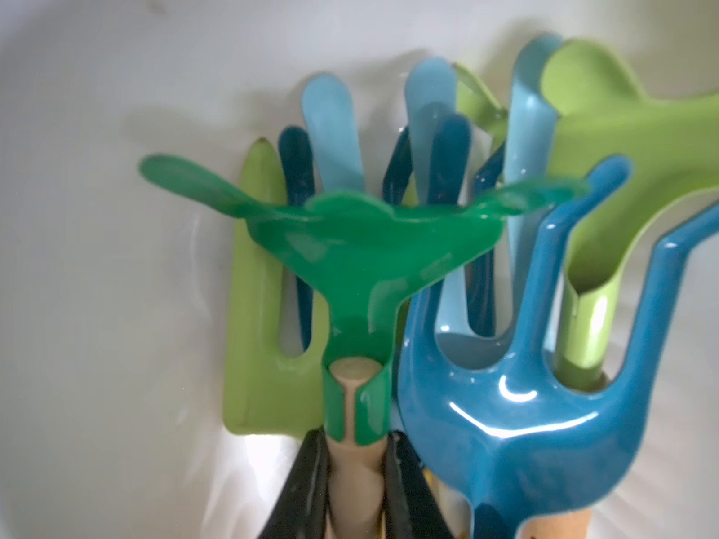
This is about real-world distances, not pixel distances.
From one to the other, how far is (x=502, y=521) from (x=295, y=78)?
14.1 centimetres

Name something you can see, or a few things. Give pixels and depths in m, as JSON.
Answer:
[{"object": "blue fork", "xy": [523, 396], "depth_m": 0.093}]

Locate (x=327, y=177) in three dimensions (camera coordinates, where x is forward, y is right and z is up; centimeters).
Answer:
(8.8, -0.9, 2.5)

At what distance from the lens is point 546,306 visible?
89mm

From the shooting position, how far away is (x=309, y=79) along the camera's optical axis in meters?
0.092

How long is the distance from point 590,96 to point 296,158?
0.082 m

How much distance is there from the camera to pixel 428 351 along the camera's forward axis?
0.304 feet

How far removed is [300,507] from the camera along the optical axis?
6.3cm

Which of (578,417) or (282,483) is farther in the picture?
(282,483)

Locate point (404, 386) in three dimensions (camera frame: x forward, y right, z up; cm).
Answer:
(9.2, 1.3, -3.3)

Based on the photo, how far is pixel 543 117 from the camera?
86mm

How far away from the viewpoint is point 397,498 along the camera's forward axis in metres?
0.067

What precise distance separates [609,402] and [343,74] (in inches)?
4.77

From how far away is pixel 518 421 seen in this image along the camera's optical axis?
94mm

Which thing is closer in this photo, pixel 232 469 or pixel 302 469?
pixel 302 469

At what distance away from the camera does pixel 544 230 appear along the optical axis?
0.282ft
